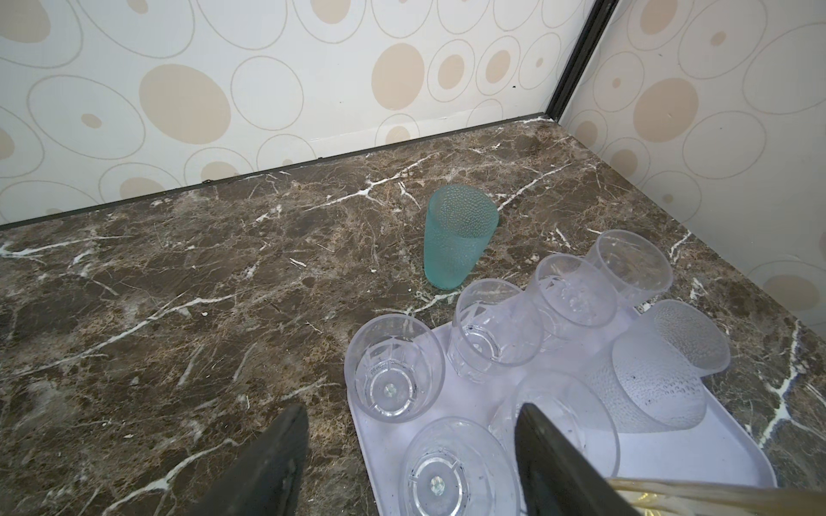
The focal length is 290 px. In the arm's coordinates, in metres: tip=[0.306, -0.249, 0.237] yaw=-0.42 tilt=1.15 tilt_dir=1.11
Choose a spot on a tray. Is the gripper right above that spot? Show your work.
Tray: at (712, 452)
Spot straight below the gripper: (382, 478)
Gap right in the image ≈ 0.347 m
Gap up in the image ≈ 0.020 m
Image right, in the arm's axes = (cos(yaw), sin(yaw)) = (cos(-0.42), sin(-0.42)) = (0.913, -0.408)
Image up, in the arm's axes = (-sin(yaw), cos(yaw)) = (0.408, 0.913)
Move = gap right · image right + gap up · image up = 0.347 · (0.913, -0.408) + 0.020 · (0.408, 0.913) = (0.325, -0.123) m
New position = tip + move = (0.306, -0.249) + (0.325, -0.123) = (0.631, -0.372) m
Length of the move = √(0.325² + (-0.123)²) = 0.347 m
Lined up (within 0.02 m)? 0.347 ≥ 0.02, so no
